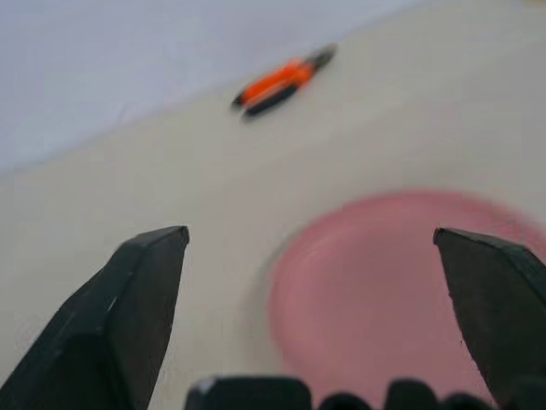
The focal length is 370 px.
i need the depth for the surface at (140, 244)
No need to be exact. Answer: 8 centimetres.
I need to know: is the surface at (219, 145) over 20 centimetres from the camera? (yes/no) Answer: Yes.
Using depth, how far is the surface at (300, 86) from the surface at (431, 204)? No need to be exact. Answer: 24 centimetres.
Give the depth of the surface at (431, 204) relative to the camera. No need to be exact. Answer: 30 centimetres.
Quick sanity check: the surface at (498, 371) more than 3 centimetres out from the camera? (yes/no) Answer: Yes.
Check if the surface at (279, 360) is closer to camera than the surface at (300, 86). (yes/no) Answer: Yes.
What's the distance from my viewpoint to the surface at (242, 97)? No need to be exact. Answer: 46 centimetres.
